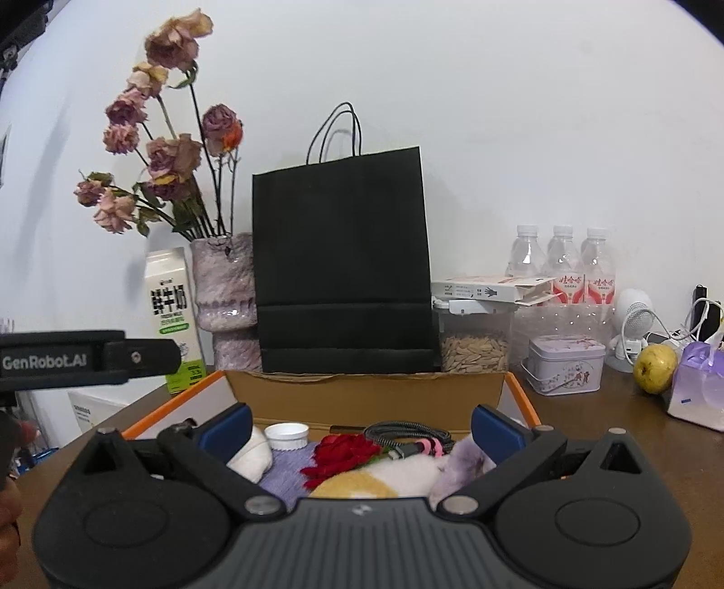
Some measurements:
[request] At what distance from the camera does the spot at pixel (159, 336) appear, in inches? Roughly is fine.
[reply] 18 inches
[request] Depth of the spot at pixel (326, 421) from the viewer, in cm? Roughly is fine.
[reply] 37 centimeters
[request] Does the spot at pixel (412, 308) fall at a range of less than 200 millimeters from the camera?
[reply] no
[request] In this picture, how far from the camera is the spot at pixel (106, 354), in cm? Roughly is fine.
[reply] 10 centimeters
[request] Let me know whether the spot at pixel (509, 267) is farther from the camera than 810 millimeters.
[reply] no
